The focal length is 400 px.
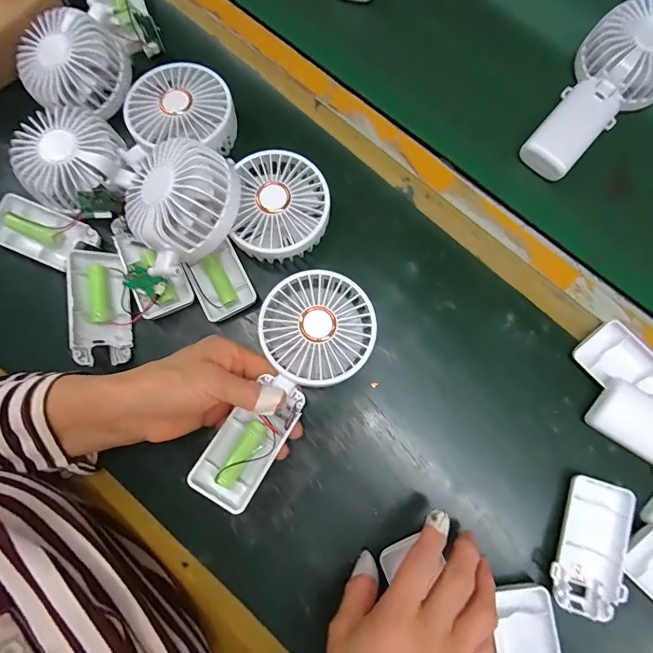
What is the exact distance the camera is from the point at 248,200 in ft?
1.036

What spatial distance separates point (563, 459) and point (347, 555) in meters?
0.189

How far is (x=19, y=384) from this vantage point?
28.2 cm

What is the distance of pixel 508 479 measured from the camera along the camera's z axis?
0.325 meters

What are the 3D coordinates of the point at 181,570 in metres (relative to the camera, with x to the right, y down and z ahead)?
(-0.110, 0.185, 0.306)

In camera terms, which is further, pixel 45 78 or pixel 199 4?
pixel 199 4

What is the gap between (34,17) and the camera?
34.2 cm

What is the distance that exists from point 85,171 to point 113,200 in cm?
3.4

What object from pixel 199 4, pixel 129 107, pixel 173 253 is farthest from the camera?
pixel 199 4

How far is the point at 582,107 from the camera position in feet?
1.169

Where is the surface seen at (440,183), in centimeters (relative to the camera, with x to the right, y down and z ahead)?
(10.2, -12.7, 35.9)

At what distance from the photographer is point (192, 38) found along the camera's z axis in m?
0.374

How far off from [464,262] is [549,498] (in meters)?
0.203

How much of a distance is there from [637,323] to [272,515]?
0.341 m

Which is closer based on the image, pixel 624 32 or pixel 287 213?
pixel 287 213

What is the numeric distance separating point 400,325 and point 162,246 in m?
0.196

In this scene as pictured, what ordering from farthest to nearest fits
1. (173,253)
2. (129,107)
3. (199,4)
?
(199,4)
(129,107)
(173,253)

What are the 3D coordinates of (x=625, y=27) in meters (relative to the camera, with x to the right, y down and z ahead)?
(0.263, -0.263, 0.355)

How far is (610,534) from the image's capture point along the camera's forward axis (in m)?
0.304

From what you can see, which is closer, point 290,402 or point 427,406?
point 290,402

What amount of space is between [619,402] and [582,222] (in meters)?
0.398

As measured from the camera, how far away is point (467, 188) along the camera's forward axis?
358mm

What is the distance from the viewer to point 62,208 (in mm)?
346
